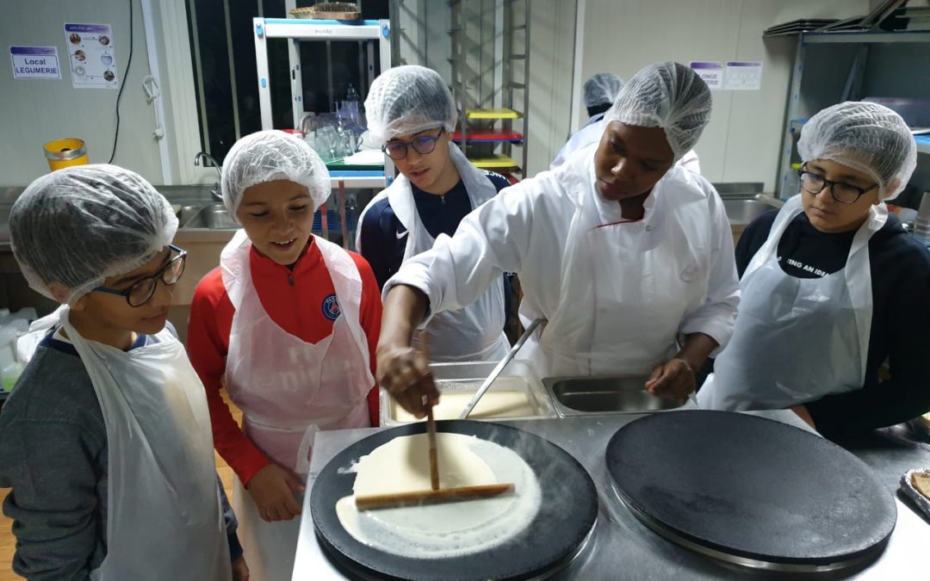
**How far is the round black crepe griddle @ x=752, y=491 from where the picture was taken? Report lengths in metres. Digits only.**
1.01

**The woman in white chef coat @ x=592, y=255 is how far from the camera? Report lengths in metres. Digits only.**
1.38

**How long would a straight line from the woman in white chef coat @ x=592, y=255 to the boy in red jacket @ x=281, y=339 be? Report lengths in metres. Digits only.**
0.59

**Can you tell how far the metal ladle @ x=500, y=367 is from the camera? Report lengths in metres. Digits only.**
1.27

